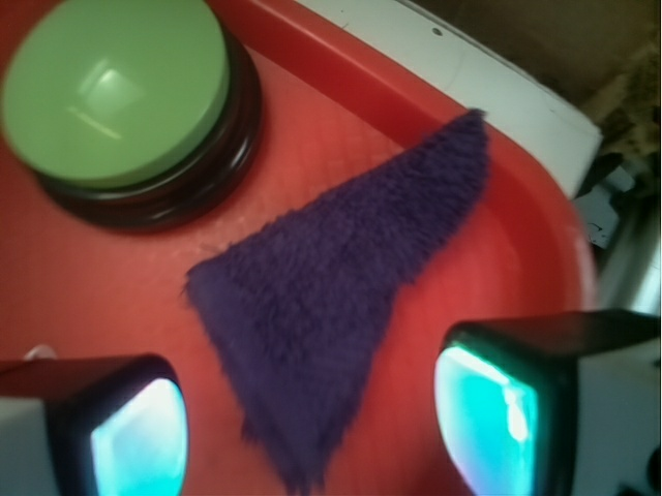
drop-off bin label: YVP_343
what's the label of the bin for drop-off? YVP_343
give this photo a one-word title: workspace
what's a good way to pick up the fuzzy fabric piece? pinch a raised fold and lift
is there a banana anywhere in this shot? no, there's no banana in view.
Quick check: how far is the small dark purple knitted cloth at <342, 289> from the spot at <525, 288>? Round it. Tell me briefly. Roughly 0.07 m in a straight line.
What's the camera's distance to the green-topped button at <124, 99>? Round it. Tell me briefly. The camera is 0.09 m from the green-topped button at <124, 99>.
